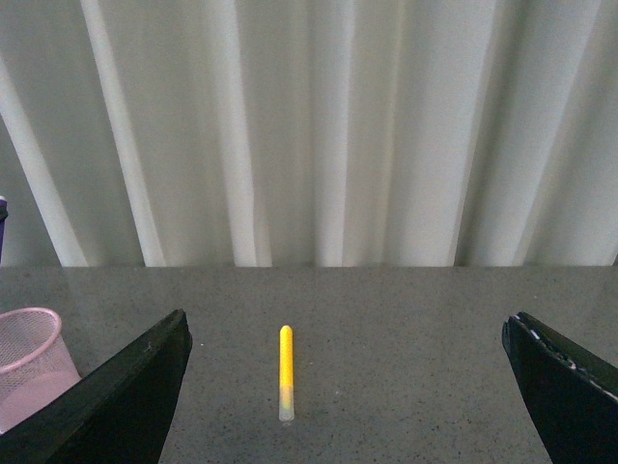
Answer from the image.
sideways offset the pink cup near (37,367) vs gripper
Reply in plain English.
Should be 267 millimetres to the left.
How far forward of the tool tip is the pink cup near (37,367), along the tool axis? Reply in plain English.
174 millimetres along the approach axis.
